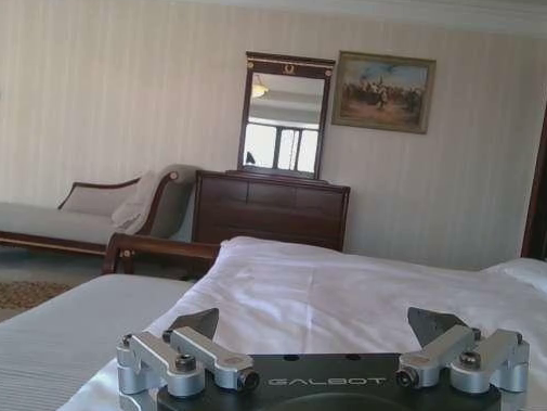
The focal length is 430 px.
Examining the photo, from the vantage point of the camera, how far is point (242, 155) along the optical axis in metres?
3.635

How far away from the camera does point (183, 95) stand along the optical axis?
3696 mm

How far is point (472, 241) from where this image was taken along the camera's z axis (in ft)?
11.697

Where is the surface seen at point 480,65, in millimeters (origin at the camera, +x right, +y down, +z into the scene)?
(1711, -1156, 3481)

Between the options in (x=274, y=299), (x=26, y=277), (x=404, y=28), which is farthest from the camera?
(x=404, y=28)

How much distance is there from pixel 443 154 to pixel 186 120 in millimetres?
2195

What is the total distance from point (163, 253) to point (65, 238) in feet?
5.719

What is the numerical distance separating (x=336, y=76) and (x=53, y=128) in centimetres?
248.1

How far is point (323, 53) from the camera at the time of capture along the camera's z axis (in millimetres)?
3583

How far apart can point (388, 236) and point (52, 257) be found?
2.822 metres

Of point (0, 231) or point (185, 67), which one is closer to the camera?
point (0, 231)

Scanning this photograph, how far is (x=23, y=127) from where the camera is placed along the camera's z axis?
150.55 inches

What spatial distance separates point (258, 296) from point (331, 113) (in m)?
2.844

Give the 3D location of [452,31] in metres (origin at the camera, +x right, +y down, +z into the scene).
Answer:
(1.472, -1.427, 3.485)

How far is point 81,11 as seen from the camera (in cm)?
372.0

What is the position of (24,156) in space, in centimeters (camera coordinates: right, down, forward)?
(-218.8, -42.6, 384.0)

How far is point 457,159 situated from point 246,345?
3324mm

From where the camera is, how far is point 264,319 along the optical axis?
2.717 ft

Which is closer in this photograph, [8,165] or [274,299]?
[274,299]

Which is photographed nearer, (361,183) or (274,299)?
(274,299)

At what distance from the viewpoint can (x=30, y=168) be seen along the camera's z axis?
3.841 metres

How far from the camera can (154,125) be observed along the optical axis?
3.731m

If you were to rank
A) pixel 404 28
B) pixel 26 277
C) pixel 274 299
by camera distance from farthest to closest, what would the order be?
1. pixel 404 28
2. pixel 26 277
3. pixel 274 299
